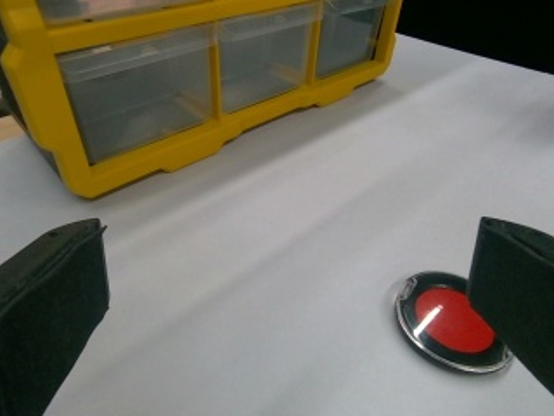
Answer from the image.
please estimate depth for the surface at [160, 312]
A rough figure will do.
Answer: 206 mm
please estimate depth for the surface at [23, 295]
A rough figure will do.
Answer: 59 mm
please estimate depth for the surface at [246, 231]
A rough figure will do.
Answer: 261 mm
